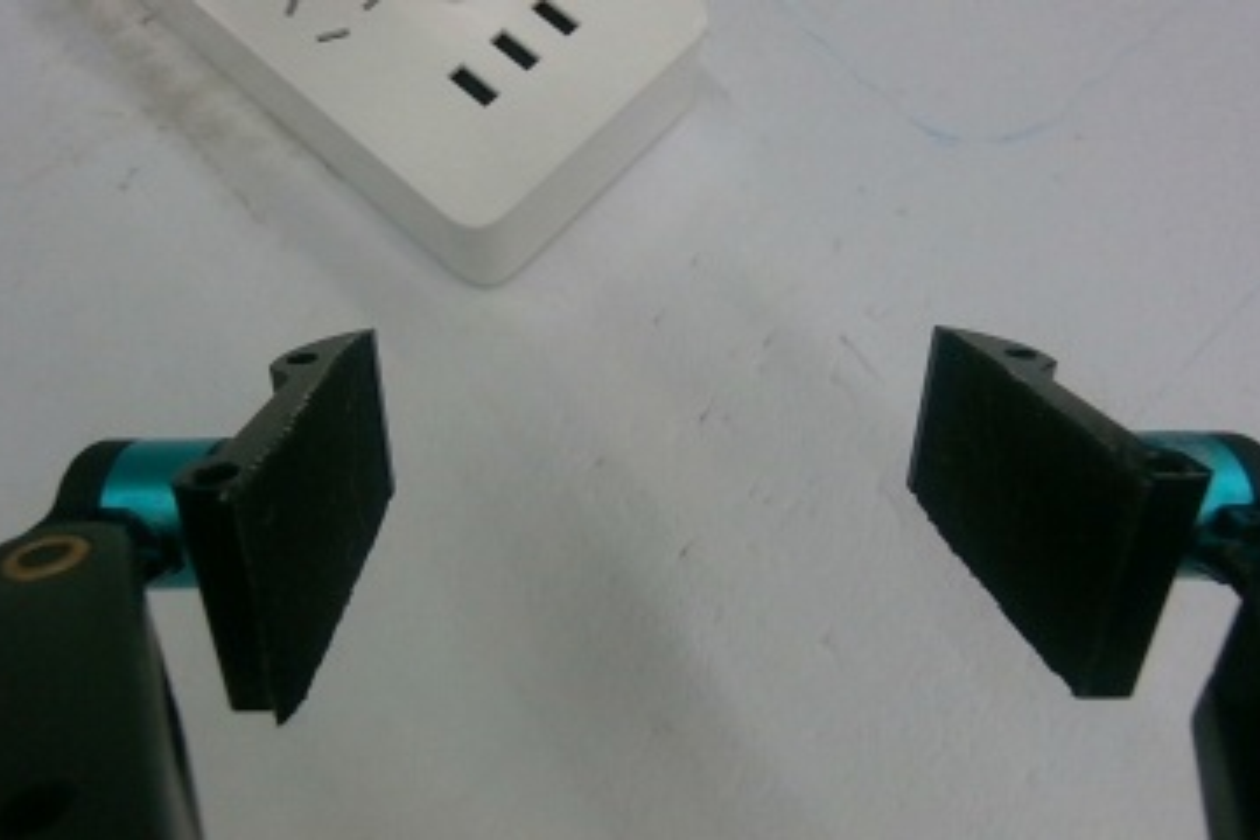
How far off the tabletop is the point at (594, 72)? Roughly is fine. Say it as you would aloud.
three centimetres
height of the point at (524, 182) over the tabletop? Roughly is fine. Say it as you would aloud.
three centimetres
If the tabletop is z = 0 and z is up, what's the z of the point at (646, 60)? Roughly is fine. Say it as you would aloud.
three centimetres
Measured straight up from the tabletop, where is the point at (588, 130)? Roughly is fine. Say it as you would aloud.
three centimetres
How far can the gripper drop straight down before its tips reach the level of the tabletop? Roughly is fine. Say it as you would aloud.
seven centimetres
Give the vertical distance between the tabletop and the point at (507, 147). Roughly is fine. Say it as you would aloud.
three centimetres
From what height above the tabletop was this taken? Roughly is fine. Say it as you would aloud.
eighteen centimetres
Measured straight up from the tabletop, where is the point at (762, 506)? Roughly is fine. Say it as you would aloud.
zero centimetres
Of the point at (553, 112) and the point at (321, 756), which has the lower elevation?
the point at (321, 756)
